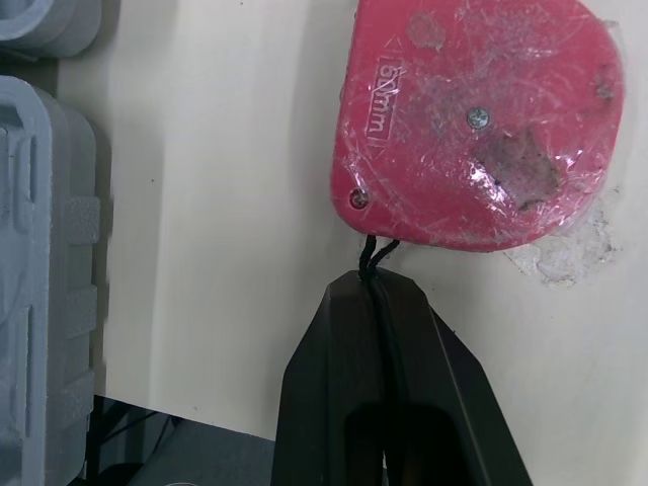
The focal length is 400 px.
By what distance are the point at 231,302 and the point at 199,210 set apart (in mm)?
28

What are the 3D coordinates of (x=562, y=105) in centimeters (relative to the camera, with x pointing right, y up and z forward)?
(4.7, 2.7, 7.7)

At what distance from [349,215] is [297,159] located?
0.029 meters

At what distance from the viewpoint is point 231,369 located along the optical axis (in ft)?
0.368

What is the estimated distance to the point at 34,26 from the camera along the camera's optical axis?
0.095 m

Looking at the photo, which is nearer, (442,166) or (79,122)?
(442,166)

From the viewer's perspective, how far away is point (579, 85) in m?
0.076

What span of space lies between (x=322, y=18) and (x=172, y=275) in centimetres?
8.2

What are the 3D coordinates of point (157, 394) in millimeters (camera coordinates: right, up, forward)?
(-50, -44, 116)

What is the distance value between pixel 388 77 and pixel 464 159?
0.023 metres

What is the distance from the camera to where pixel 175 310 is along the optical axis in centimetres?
11.5

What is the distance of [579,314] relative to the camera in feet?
0.316

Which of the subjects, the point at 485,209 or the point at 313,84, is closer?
the point at 485,209

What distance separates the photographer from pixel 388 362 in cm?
6.5

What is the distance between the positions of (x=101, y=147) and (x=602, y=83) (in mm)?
126

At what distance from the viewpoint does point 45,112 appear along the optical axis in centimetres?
9.3

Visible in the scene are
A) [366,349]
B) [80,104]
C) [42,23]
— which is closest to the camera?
[366,349]

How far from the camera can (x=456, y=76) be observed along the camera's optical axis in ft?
0.258

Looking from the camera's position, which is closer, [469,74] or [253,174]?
[469,74]

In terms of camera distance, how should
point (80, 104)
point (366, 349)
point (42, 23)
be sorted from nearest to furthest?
point (366, 349)
point (42, 23)
point (80, 104)

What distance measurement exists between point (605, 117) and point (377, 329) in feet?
0.201

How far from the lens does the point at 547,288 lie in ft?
0.318

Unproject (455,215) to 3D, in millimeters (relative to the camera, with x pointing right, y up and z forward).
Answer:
(27, 6, 82)
